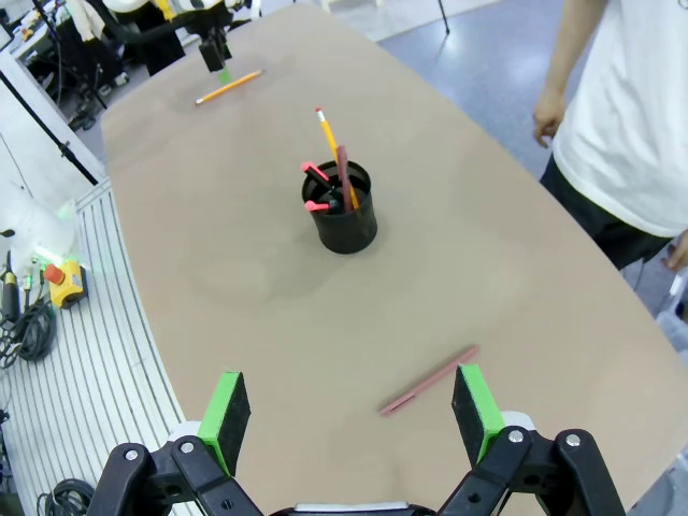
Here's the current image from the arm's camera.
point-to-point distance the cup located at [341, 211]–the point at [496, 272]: 8.5 in.
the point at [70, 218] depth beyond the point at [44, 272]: 6.4 in.
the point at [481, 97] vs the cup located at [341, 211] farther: The point at [481, 97].
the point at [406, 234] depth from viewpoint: 20.6 in.
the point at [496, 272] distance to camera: 18.9 in.
